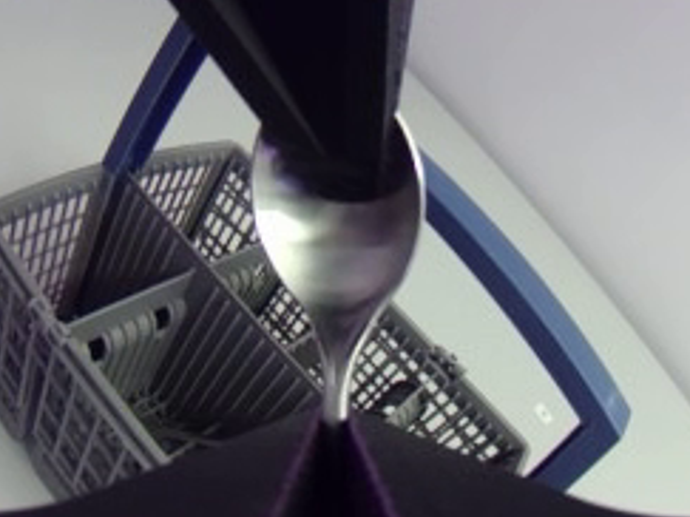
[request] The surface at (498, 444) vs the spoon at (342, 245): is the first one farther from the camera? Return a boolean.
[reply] True
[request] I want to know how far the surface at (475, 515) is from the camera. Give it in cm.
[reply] 5.3 cm.
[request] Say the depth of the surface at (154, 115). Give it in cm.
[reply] 25.7 cm.
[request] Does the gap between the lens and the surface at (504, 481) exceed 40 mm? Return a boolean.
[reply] True
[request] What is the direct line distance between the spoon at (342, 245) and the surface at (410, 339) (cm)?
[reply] 20.9 cm.
